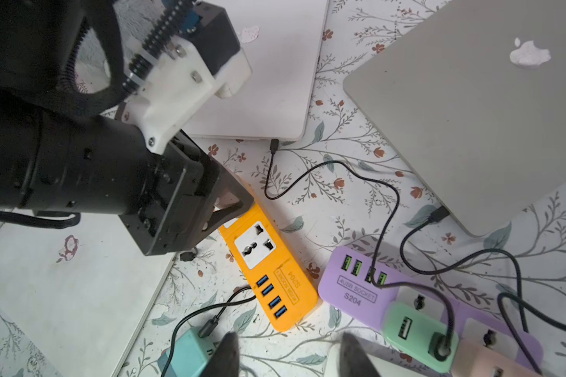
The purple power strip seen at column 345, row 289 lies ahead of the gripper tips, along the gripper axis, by 0.11 m.
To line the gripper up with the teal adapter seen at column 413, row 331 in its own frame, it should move 0.08 m to the right and 0.06 m down.
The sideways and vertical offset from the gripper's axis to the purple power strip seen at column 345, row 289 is 0.05 m to the right and 0.08 m down.
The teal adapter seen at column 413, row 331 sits 0.11 m from the gripper's fingertips.
